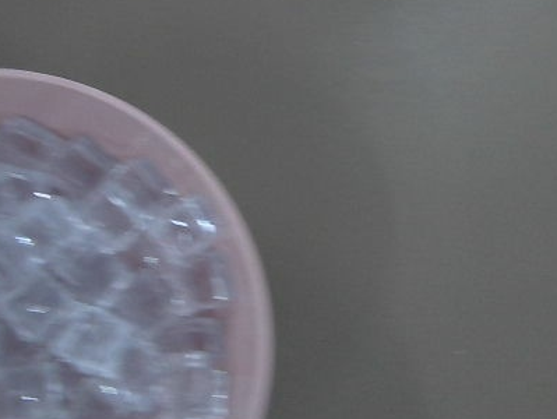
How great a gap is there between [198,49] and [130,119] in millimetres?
130

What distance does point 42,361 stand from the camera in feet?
0.918

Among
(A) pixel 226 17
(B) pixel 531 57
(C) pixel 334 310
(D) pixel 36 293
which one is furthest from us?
(B) pixel 531 57

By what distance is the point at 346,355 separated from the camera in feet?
1.184

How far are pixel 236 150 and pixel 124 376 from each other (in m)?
0.145

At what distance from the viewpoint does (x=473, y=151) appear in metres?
0.400

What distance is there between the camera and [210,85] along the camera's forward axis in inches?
14.90

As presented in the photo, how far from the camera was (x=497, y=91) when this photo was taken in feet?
1.350

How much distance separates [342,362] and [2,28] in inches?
10.49

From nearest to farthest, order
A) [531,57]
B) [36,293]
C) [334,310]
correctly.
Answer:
[36,293] → [334,310] → [531,57]

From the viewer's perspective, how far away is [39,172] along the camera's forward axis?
0.939 ft

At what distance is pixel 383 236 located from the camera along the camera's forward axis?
0.379 meters

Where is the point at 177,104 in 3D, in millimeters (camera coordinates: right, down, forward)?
(-58, -61, 373)

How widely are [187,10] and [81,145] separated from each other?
0.437 ft

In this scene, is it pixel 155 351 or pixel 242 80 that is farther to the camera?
pixel 242 80

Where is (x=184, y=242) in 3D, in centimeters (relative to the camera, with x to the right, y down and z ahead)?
(-4.1, 1.4, 28.4)

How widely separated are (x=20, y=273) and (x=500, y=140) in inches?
11.34

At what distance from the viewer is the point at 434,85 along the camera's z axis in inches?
15.94

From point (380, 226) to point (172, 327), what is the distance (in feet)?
0.475

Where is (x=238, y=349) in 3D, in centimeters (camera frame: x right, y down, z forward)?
(-1.7, 6.0, 28.2)

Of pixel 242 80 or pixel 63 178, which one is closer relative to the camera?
pixel 63 178

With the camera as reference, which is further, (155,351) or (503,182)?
(503,182)

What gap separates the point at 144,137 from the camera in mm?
274
